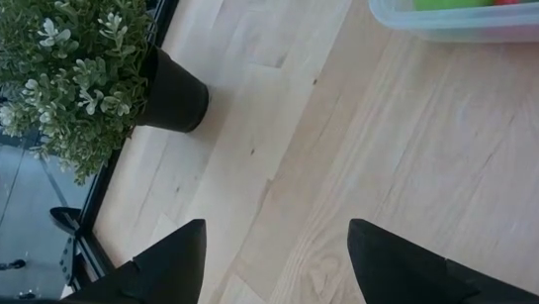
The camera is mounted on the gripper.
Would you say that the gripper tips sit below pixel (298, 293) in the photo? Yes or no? No.
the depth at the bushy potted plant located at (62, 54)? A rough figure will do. Approximately 0.23 m.
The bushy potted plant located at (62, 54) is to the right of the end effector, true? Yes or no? no
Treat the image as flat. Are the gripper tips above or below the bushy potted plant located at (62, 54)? The gripper tips appear below the bushy potted plant located at (62, 54) in the image.
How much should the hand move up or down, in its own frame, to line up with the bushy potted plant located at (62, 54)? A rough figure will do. 0.06 m up in the tool frame.
